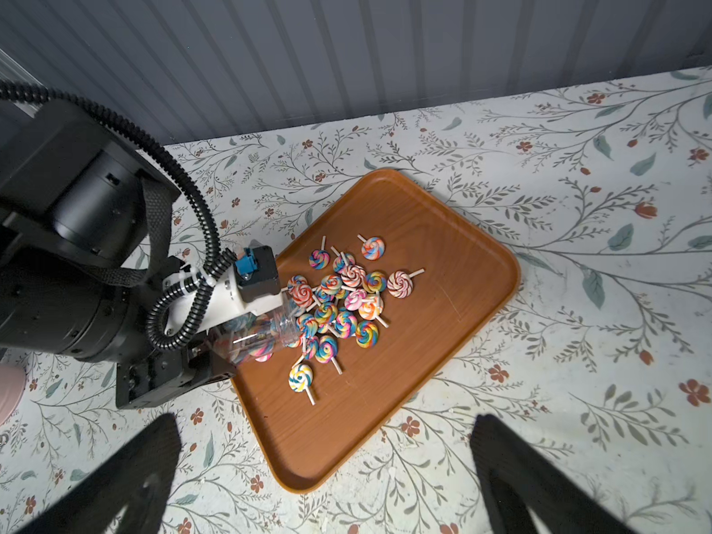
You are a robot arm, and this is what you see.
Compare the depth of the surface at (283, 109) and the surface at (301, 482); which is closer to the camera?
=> the surface at (301, 482)
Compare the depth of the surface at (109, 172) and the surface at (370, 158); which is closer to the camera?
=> the surface at (109, 172)
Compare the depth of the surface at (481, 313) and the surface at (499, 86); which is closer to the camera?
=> the surface at (481, 313)
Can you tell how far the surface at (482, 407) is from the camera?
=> about 27 cm
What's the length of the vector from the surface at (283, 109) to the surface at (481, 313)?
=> about 41 cm
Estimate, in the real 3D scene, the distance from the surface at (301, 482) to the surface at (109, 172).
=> about 28 cm
